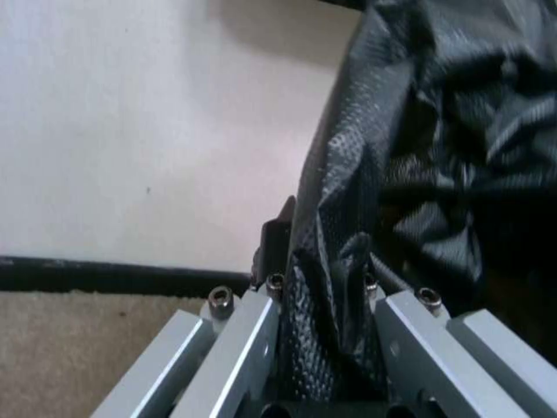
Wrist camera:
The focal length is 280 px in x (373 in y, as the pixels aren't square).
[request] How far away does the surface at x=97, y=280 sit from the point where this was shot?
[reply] 44.3 centimeters
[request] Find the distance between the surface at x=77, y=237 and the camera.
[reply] 40.8 centimeters
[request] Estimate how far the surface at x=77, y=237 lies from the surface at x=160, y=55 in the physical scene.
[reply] 24.6 centimeters
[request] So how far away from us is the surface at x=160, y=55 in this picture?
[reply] 31.0 centimeters
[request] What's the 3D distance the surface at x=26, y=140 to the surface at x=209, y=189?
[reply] 21.4 centimeters
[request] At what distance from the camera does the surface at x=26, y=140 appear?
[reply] 33.0 centimeters
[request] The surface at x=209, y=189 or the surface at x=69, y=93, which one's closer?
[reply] The surface at x=69, y=93
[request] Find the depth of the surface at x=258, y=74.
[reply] 34.1 centimeters
